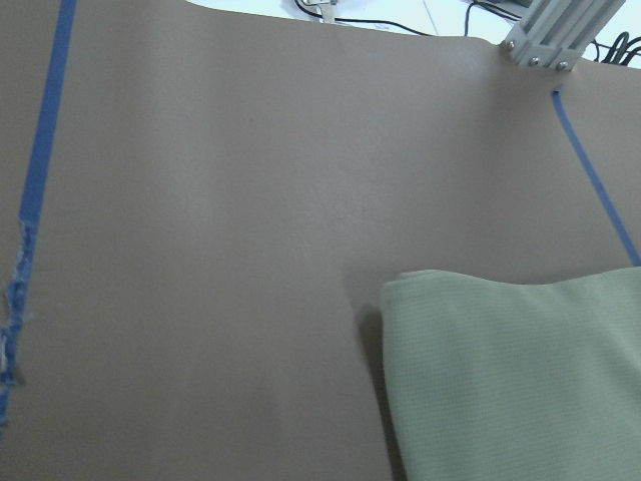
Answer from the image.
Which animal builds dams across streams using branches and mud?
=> A beaver
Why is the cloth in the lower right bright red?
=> The cloth isn't bright red; it is a pale grayish green.
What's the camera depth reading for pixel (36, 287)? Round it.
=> 23 cm
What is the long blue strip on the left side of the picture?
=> Blue tape
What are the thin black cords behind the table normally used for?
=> Carrying power or signals
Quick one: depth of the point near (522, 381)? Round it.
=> 27 cm
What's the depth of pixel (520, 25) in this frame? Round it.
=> 42 cm
